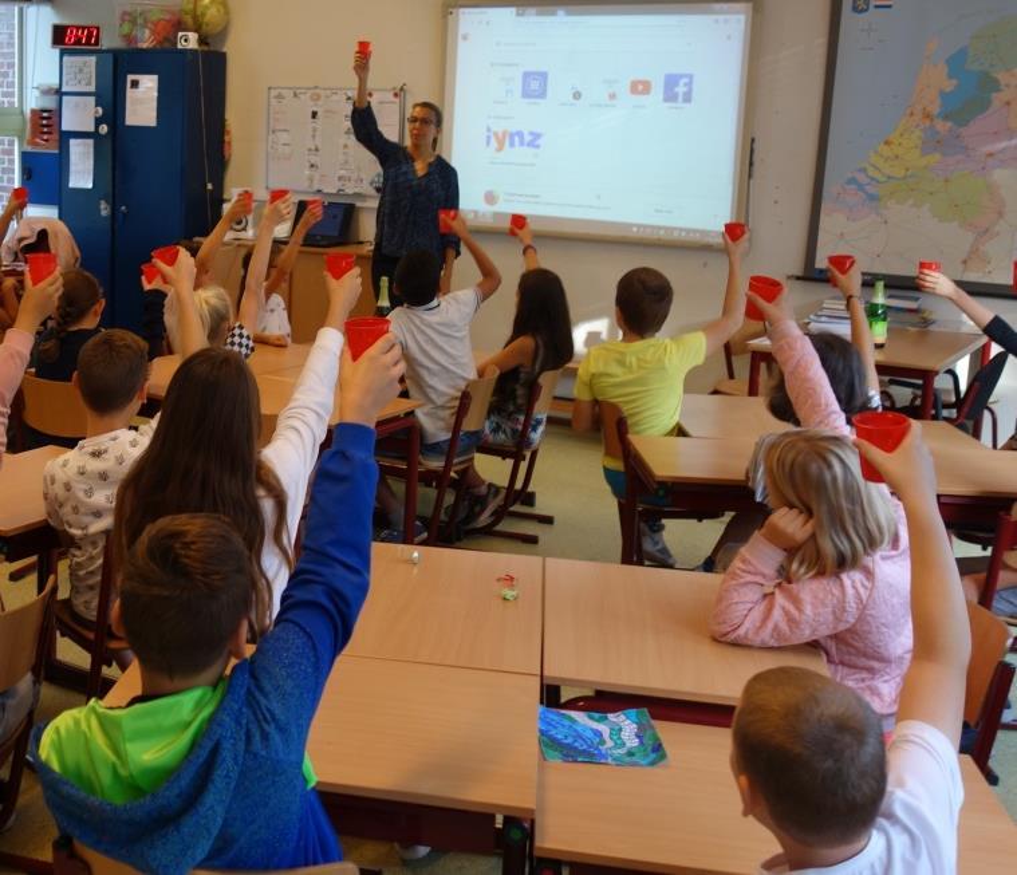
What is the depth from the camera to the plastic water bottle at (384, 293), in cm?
484.4
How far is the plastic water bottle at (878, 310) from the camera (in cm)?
516.8
